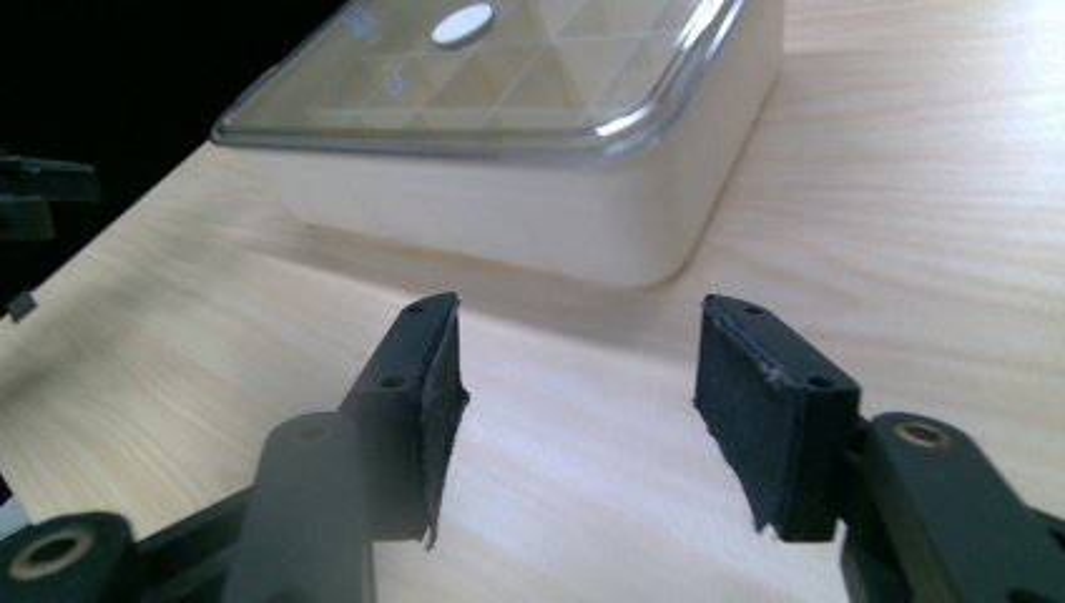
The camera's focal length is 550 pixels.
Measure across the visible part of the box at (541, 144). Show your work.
True size ≈ 29.4 cm
Opposite edges: (214, 144), (742, 144)
Size in pixels = 742 − 214 = 528 px
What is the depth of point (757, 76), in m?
0.260
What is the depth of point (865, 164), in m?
0.240
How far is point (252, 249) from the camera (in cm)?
38.3
